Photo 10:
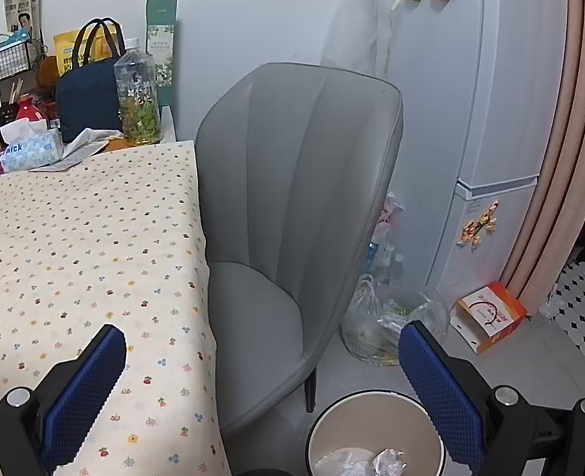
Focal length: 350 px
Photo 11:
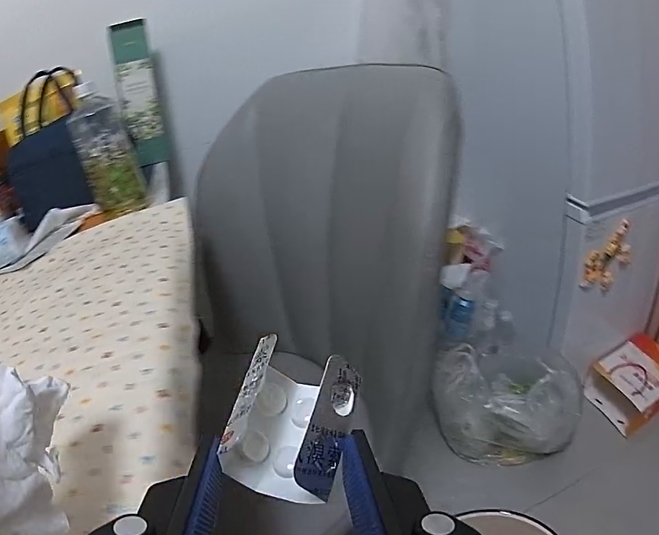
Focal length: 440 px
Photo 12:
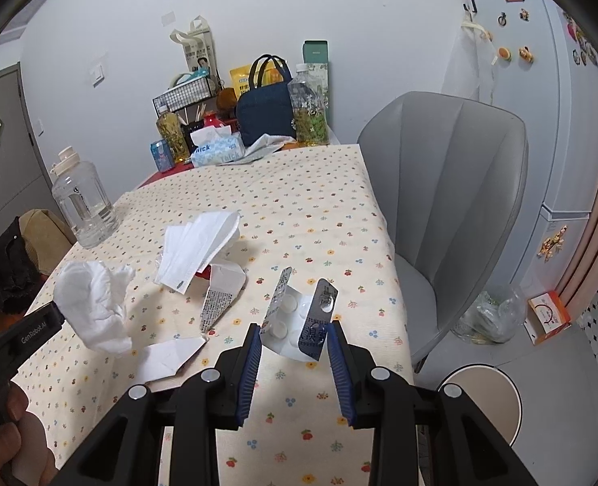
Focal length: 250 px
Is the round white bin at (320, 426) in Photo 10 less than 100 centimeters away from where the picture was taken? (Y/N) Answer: Y
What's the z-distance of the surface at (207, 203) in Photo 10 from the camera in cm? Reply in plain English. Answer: About 77.4 centimeters from the camera.
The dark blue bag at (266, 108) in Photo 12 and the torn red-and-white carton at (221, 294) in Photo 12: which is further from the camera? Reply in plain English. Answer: The dark blue bag is further away.
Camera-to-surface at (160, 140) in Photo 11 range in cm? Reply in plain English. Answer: The surface at (160, 140) in Photo 11 sits about 95.4 centimeters away.
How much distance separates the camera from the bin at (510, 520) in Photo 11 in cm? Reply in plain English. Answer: Roughly 45.6 centimeters from the viewpoint.
